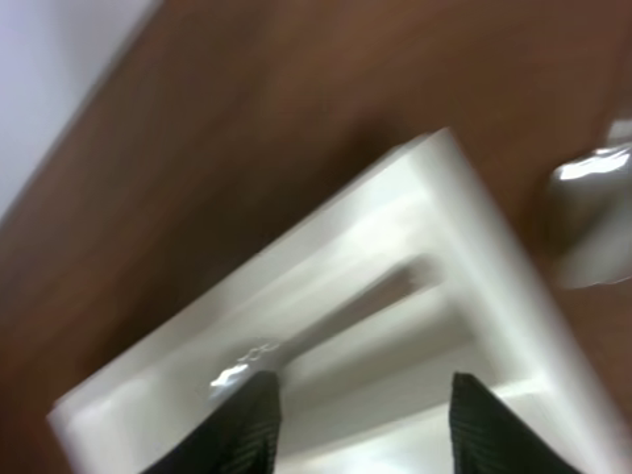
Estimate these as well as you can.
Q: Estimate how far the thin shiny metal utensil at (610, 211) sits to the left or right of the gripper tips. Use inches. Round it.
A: right: 5 in
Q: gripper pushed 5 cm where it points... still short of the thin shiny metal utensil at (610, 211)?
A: yes
